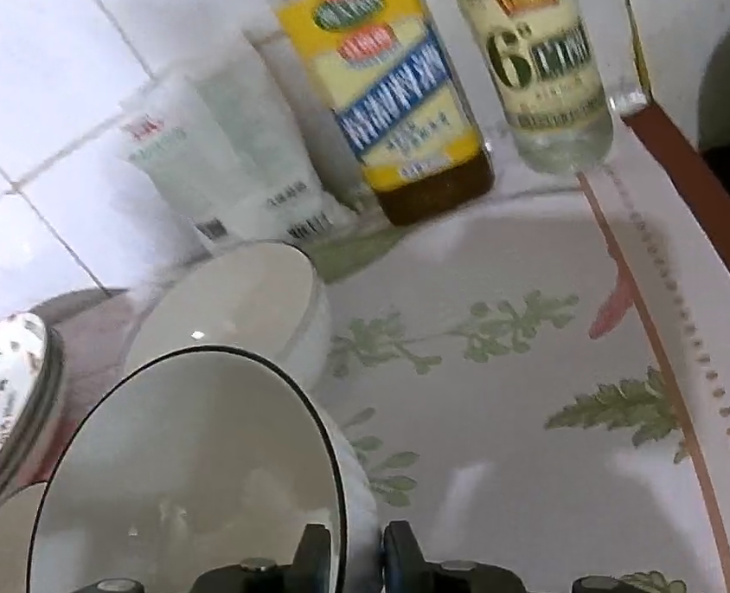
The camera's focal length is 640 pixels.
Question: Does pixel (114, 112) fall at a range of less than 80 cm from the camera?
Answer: yes

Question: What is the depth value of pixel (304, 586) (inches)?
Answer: 3.7 in

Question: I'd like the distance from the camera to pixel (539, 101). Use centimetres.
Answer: 35.4 cm

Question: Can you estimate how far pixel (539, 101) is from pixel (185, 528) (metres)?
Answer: 0.297 m

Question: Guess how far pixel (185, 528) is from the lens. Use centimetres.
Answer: 17.5 cm

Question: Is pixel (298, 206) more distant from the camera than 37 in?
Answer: no

